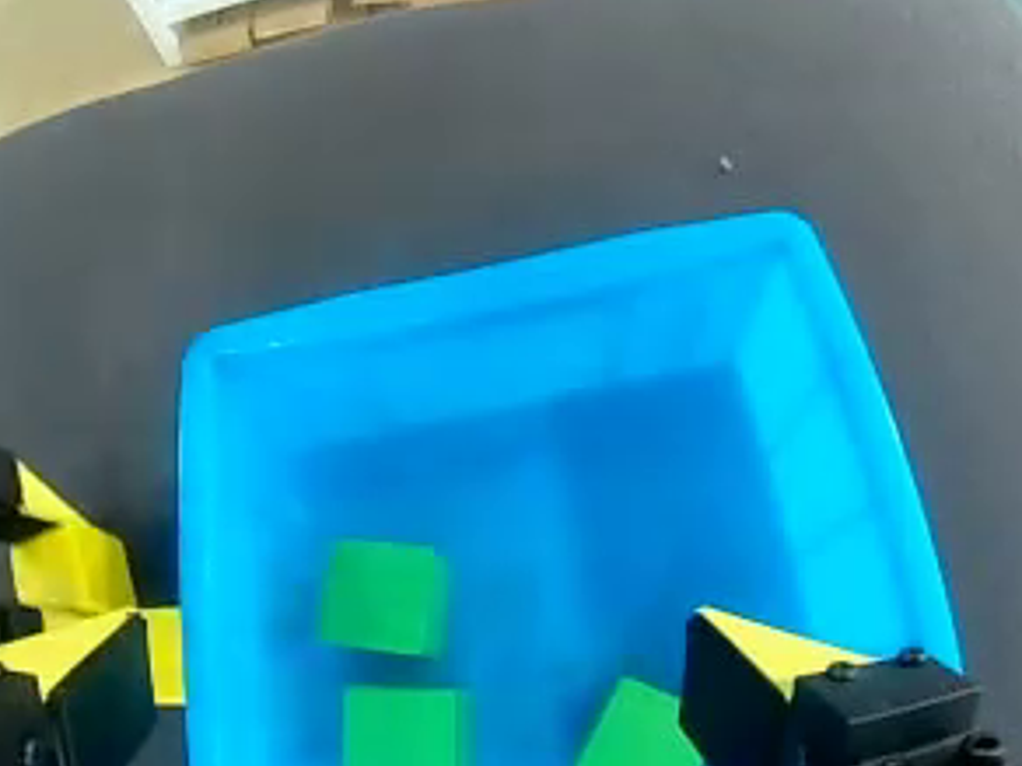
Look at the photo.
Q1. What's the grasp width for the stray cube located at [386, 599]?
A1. 3.3 centimetres

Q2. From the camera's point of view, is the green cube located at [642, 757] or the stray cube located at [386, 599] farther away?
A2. the stray cube

